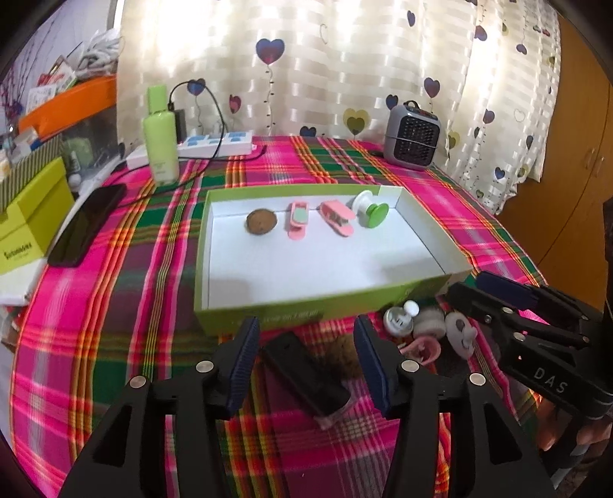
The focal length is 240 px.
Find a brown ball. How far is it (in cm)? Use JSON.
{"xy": [260, 220], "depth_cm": 22.1}
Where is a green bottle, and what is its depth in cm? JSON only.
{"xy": [158, 125], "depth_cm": 23.1}
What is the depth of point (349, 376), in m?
0.13
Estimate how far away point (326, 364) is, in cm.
14.2
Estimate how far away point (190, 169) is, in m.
0.34
